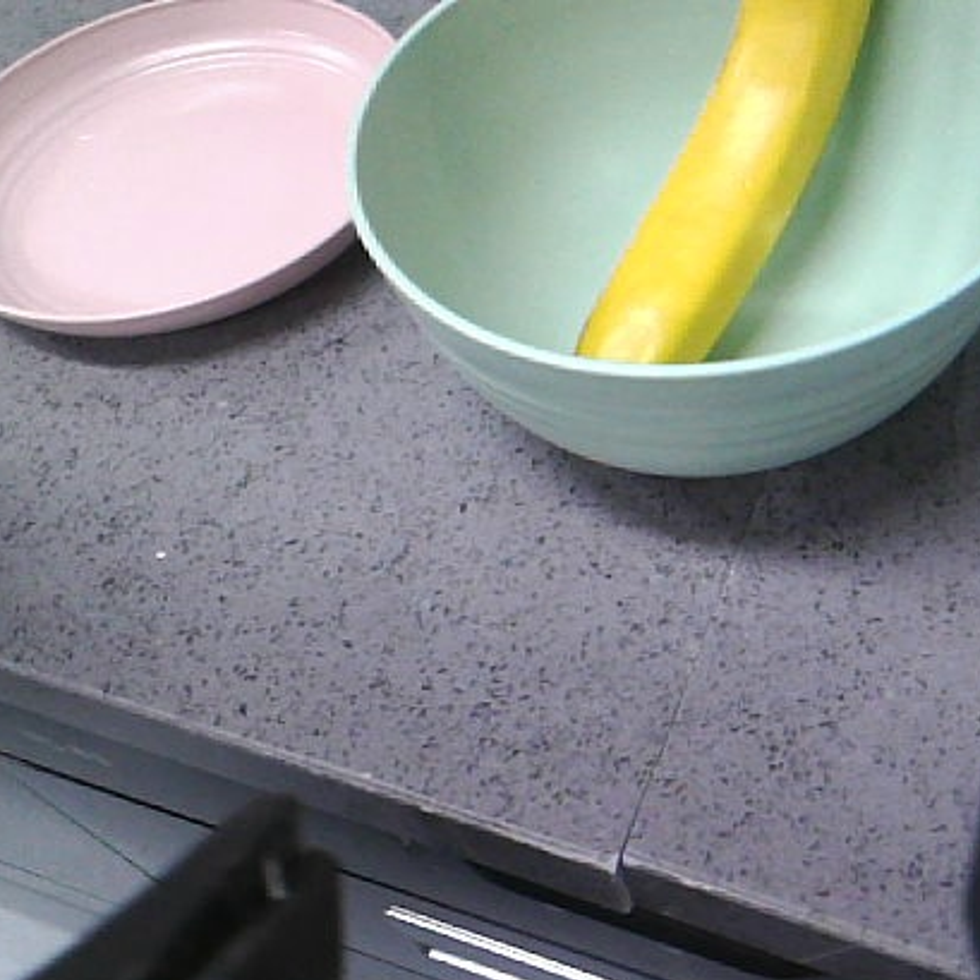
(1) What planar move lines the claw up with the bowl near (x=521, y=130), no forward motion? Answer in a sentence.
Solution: The end effector points straight at the bowl near (x=521, y=130) after shifting 3.9 centimeters left and 6.3 centimeters up.
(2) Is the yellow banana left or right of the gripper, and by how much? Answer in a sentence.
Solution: The left/right gap between the gripper fingers and the yellow banana measures 2.7 centimeters right.
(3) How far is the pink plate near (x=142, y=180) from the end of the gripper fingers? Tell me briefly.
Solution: Distance from the fingertips to the pink plate: 44.1 centimeters.
